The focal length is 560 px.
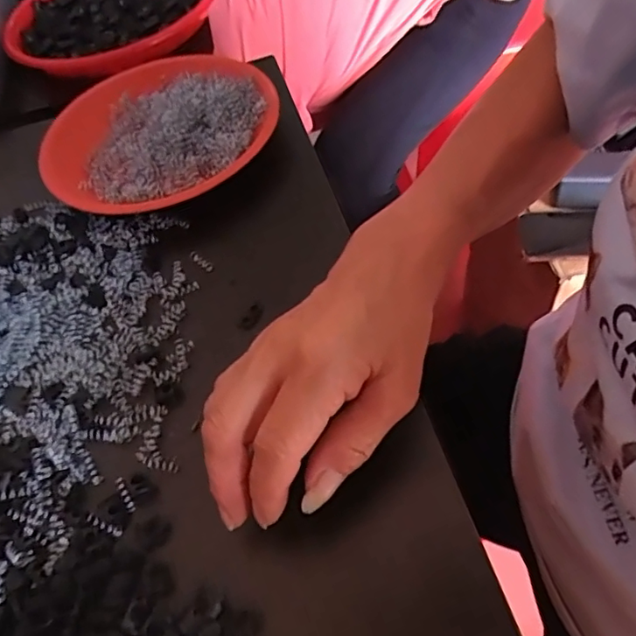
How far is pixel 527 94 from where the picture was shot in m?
0.320

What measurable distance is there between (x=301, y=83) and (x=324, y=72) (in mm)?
42

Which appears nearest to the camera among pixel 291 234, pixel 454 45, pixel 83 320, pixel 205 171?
pixel 83 320

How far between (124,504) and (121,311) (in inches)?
5.14

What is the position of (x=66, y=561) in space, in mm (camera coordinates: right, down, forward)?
(-124, 119, 273)

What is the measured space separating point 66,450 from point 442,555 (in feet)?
0.738

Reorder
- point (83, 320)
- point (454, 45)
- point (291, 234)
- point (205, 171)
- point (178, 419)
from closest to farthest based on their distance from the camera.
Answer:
1. point (178, 419)
2. point (83, 320)
3. point (205, 171)
4. point (291, 234)
5. point (454, 45)

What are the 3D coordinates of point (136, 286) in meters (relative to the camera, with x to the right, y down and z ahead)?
(-0.125, -0.022, 0.378)

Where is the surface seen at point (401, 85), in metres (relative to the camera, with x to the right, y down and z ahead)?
(0.123, -0.348, 0.832)

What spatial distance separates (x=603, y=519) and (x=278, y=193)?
0.312m

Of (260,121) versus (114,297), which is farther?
(260,121)

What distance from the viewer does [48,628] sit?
252 millimetres

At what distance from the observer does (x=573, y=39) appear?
288 mm

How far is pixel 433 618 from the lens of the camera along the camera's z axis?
32.7cm

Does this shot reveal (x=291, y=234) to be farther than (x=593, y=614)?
Yes

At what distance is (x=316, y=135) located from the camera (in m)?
0.917

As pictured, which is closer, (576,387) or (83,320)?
(576,387)

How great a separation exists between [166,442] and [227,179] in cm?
19.2

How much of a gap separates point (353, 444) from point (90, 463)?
15.9 centimetres

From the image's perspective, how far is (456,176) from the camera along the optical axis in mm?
313

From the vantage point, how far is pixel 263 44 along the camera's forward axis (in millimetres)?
763

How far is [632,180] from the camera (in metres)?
0.238

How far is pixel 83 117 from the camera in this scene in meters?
0.484
